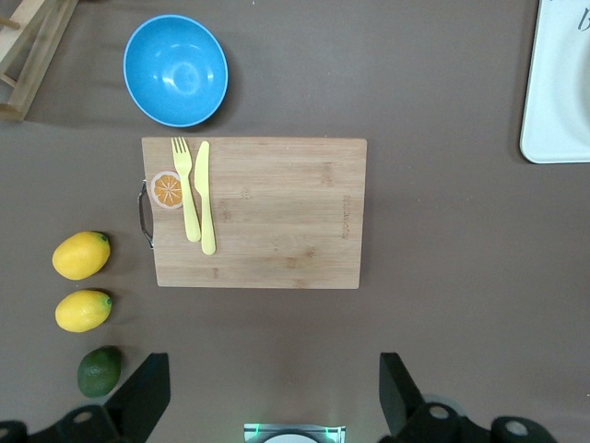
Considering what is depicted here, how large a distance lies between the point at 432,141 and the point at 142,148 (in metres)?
0.428

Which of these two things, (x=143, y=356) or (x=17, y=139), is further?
(x=143, y=356)

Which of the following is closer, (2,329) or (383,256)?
(383,256)

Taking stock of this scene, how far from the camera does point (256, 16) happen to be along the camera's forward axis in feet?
1.584

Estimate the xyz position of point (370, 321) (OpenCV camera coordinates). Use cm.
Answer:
(12.3, 16.3, 60.8)

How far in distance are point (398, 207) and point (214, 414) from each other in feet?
1.653

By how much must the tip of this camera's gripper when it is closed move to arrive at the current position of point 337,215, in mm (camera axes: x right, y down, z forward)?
(71, -77, 381)

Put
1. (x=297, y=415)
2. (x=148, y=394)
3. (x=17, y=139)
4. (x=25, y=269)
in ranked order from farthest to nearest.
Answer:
(x=297, y=415) > (x=25, y=269) > (x=17, y=139) > (x=148, y=394)

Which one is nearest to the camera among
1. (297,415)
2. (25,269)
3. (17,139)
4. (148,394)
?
(148,394)

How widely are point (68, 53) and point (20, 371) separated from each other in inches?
21.72

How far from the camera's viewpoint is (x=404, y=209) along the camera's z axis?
0.556 meters

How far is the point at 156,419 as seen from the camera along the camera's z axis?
13.5 centimetres

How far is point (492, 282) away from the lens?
588 millimetres

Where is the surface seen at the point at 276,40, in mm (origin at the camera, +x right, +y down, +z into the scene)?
(-30, -256, 491)

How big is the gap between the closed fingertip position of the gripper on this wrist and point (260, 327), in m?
0.464

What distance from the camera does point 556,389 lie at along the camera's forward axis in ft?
2.110

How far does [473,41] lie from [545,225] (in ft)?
0.999

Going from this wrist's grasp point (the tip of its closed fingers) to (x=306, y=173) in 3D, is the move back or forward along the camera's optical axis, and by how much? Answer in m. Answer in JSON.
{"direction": "forward", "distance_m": 0.364}

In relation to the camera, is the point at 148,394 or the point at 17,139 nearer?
the point at 148,394

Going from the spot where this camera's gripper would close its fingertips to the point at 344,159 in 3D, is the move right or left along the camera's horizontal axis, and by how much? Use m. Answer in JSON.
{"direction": "right", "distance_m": 0.078}

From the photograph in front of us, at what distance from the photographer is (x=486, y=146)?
0.529 m

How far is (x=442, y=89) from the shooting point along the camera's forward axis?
1.667 feet

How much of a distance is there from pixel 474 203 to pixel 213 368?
0.521m

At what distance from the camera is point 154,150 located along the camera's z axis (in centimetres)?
52.1

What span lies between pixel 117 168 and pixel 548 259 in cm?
69.9

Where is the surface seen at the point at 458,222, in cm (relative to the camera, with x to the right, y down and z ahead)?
(25.3, -0.4, 56.1)

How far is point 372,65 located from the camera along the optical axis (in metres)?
0.499
